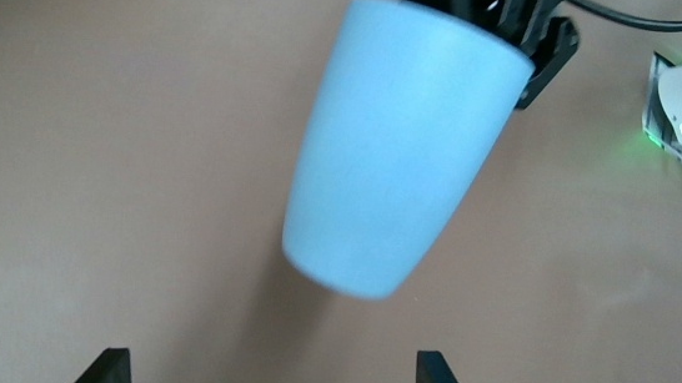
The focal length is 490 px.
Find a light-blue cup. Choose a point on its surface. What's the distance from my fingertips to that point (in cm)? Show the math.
Where the fingertips would meet: at (275, 359), depth ≈ 16.4 cm
Light-blue cup: at (420, 90), depth ≈ 20.0 cm
Ahead = object depth - fingertip depth = 20.0 - 16.4 = 3.6 cm
Right of the fingertips ≈ 5.7 cm
Down from the fingertips ≈ -9.8 cm
Straight-line distance = √(ahead² + right² + down²) = √(3.6² + 5.7² + (-9.8)²) = 11.9 cm
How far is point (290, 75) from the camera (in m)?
0.569
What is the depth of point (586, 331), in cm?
61.7
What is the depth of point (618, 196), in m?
0.716
